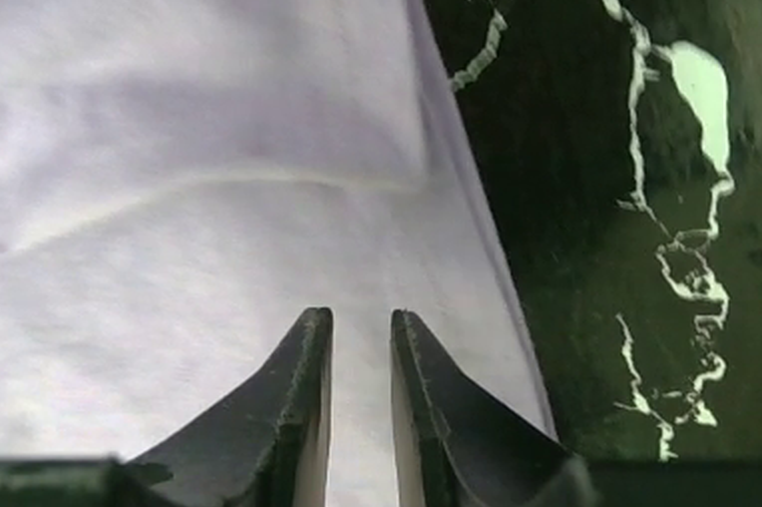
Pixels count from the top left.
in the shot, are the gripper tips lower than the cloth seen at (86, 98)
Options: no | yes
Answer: yes
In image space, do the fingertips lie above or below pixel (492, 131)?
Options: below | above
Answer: below
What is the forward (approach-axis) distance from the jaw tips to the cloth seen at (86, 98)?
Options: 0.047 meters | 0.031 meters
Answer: 0.047 meters
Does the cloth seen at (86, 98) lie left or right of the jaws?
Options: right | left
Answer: left
